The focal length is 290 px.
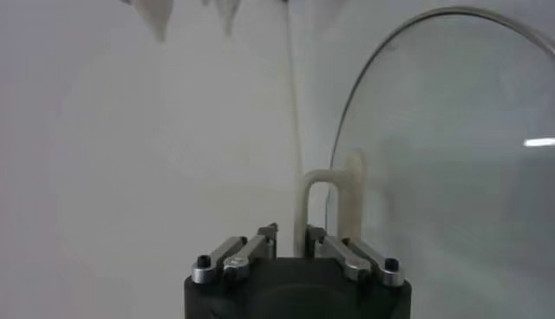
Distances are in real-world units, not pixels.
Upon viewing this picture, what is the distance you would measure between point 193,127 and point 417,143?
40.3cm

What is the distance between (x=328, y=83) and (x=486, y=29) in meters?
0.228

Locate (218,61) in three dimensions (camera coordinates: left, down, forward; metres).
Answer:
(0.112, -0.183, 0.524)

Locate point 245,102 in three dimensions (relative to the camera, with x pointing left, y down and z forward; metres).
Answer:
(0.061, -0.108, 0.531)

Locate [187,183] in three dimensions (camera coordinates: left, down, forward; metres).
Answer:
(0.166, 0.041, 0.518)

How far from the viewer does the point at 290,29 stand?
51.1 centimetres

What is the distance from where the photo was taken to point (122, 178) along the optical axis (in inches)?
19.85

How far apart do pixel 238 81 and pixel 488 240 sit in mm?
458

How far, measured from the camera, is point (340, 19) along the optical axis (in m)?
0.317

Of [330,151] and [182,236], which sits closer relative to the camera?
[330,151]

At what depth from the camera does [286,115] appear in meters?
0.541

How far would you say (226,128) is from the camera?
1.730 ft

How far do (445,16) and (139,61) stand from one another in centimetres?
49.1

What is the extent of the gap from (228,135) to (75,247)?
0.331 meters

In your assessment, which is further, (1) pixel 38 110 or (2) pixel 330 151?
(1) pixel 38 110

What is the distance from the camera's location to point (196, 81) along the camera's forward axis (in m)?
0.519

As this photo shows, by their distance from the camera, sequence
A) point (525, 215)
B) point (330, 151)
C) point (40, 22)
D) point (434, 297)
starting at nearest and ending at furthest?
point (525, 215), point (434, 297), point (330, 151), point (40, 22)

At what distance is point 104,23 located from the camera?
1.635 ft

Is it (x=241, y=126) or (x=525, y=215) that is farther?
(x=241, y=126)

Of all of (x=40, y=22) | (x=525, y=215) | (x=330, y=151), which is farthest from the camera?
(x=40, y=22)

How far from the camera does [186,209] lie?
0.518 m

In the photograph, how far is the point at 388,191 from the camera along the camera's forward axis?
262mm

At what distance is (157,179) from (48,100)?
0.230 meters
